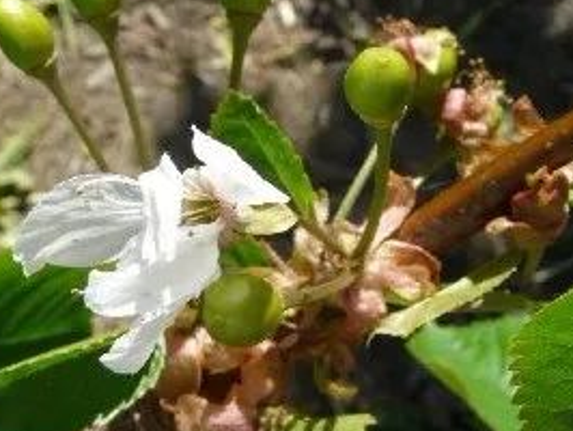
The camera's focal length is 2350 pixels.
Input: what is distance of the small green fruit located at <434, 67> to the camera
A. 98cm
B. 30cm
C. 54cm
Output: B
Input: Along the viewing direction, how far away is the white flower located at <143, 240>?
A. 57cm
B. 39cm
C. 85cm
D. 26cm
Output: D
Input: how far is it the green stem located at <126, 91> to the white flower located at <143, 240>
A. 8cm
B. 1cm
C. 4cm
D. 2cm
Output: C
